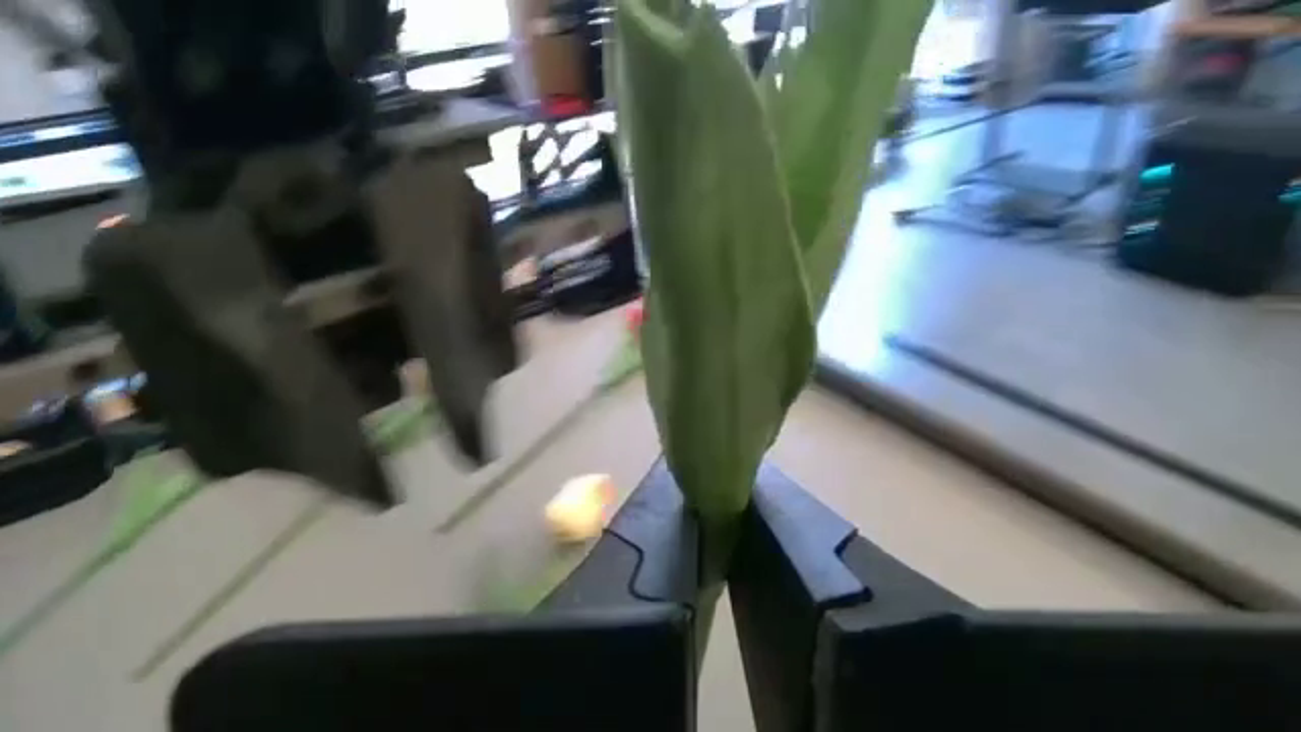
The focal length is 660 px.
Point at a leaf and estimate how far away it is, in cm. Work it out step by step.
Location: (728, 318)
Edge pixels: (648, 261), (796, 247)
Apparent span = √((796 − 648)² + (261 − 247)²) = 149 px
Actual span ≈ 1.7 cm
Depth = focal length × actual span ÷ apparent span = 660 × 1.7 ÷ 149 = 7.5 cm
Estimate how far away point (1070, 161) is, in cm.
337.8
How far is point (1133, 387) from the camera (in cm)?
200.1
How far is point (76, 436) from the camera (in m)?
0.526
